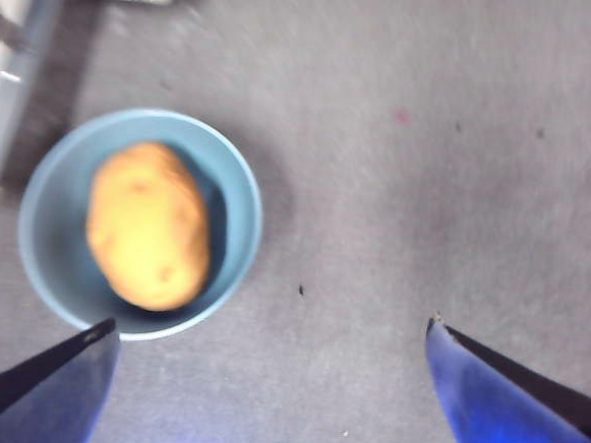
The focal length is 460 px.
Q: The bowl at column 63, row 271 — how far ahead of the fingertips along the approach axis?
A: Looks like 10.9 cm.
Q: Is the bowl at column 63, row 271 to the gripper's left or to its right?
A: It's left for the bowl at column 63, row 271.
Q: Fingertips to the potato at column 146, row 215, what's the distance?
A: approx 12.8 cm
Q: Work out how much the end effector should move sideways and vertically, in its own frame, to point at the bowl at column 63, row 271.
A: It's 11.2 cm left and 3.2 cm down.
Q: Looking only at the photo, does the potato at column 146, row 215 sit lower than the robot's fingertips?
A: No.
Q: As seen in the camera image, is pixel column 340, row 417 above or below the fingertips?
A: In the camera image, pixel column 340, row 417 is below the fingertips.
